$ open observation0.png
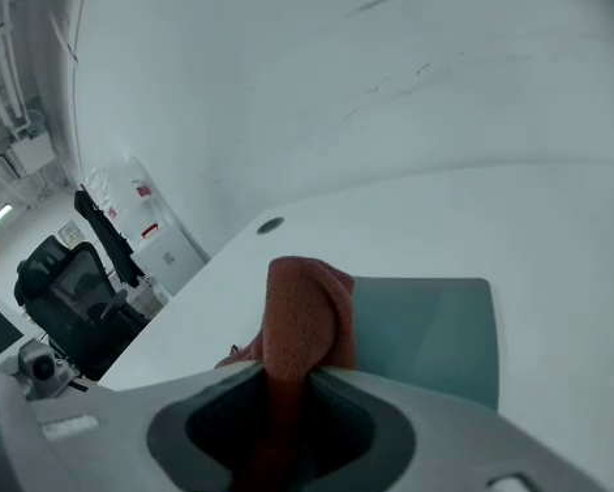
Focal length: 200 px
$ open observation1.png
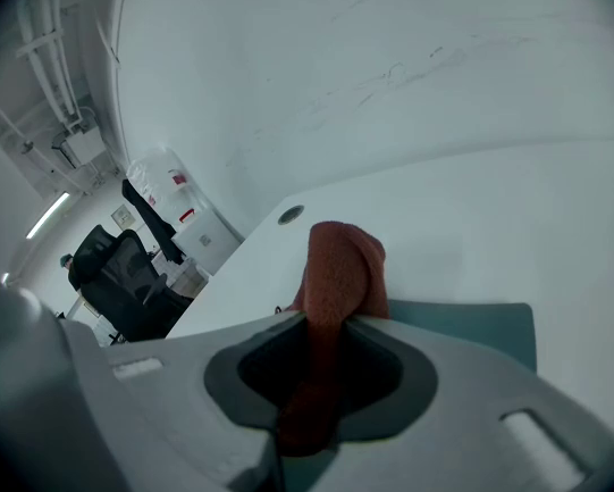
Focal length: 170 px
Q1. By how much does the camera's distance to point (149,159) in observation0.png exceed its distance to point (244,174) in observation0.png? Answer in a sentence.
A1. Point (149,159) in observation0.png sits 8.0 inches further back.

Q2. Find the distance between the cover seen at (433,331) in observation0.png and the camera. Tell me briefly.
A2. Maybe 4.8 inches.

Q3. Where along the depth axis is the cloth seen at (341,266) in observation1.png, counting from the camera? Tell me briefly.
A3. Estimated at 4.0 inches.

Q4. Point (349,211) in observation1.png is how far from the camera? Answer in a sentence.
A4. It's 10.8 inches away.

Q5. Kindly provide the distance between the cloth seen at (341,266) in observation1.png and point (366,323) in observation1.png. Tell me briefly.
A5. Straight line: 1.4 inches.

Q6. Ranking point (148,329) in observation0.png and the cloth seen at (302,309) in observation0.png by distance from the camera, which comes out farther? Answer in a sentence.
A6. My answer is point (148,329) in observation0.png.

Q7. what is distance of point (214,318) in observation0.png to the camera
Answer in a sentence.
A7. The depth is 9.6 inches.

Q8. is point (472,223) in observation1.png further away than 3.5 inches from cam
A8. yes

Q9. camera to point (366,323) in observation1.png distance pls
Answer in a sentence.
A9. It's 3.6 inches away.

